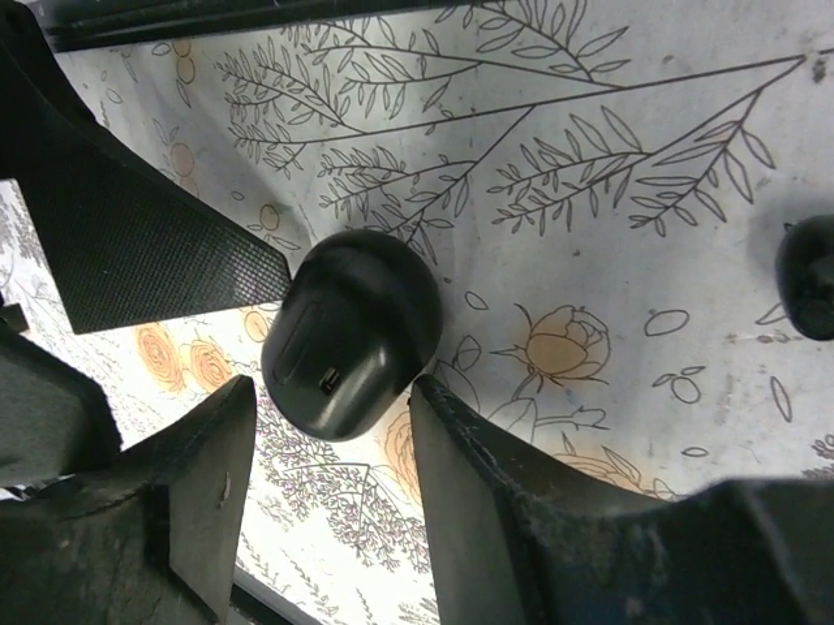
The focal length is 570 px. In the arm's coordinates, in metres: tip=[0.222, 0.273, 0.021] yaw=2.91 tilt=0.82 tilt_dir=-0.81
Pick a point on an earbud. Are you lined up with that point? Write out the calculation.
Earbud: pixel (832, 248)
Where the gripper would land if lowered vertically: (333, 388)
Error right in the picture ≈ 0.086 m
Error up in the picture ≈ 0.057 m
Picture right, in the arm's axes = (cos(yaw), sin(yaw)) = (cos(2.91), sin(2.91)) = (-0.973, 0.230)
Picture up, in the arm's axes = (-sin(yaw), cos(yaw)) = (-0.230, -0.973)
Move = error right × picture right + error up × picture up = 0.086 × (-0.973, 0.230) + 0.057 × (-0.230, -0.973) = (-0.097, -0.036) m
Target = tip + move = (0.222, 0.273) + (-0.097, -0.036) = (0.125, 0.237) m
Length of the move = √((-0.097)² + (-0.036)²) = 0.103 m
Lined up (within 0.02 m)? 0.103 ≥ 0.02, so no
